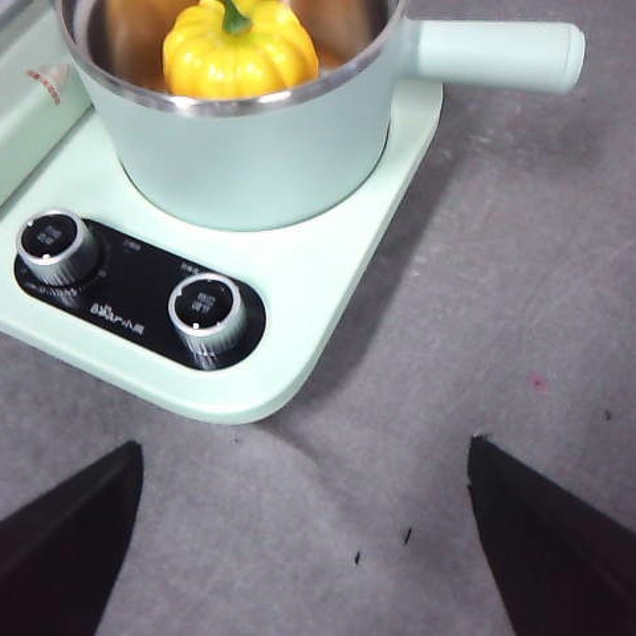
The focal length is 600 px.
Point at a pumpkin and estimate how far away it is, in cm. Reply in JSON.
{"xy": [237, 45], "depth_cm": 30.0}
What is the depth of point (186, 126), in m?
0.248
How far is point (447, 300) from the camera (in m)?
0.348
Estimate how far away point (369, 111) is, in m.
0.279
